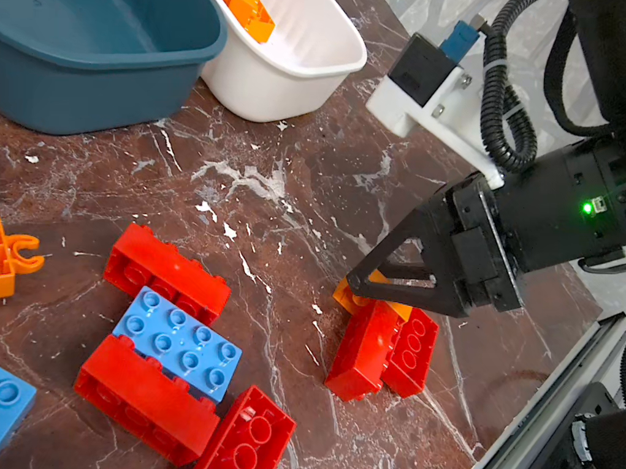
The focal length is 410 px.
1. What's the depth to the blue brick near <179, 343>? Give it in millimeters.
About 203 mm from the camera.
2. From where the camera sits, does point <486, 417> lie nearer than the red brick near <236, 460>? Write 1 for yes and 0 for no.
0
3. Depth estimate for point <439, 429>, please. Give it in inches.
The camera is 12.1 in from point <439, 429>.
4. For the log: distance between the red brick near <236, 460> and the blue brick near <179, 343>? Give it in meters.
They're about 0.062 m apart.
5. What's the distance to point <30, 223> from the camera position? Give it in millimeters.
I'd estimate 209 mm.
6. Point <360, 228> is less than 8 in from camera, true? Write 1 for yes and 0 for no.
0
